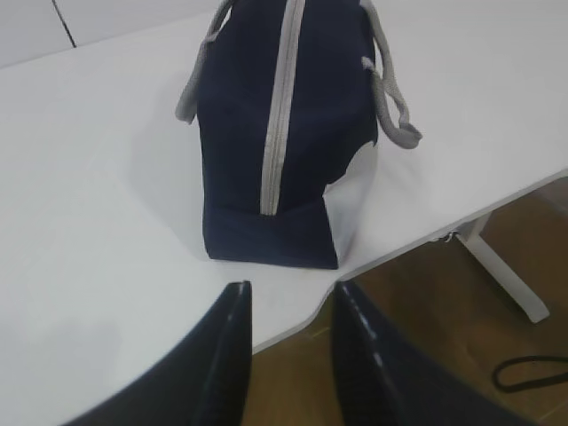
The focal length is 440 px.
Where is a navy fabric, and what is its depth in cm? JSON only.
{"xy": [332, 115], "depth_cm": 33.5}
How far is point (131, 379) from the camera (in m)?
0.393
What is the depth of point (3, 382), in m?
0.397
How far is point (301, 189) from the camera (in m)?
0.365
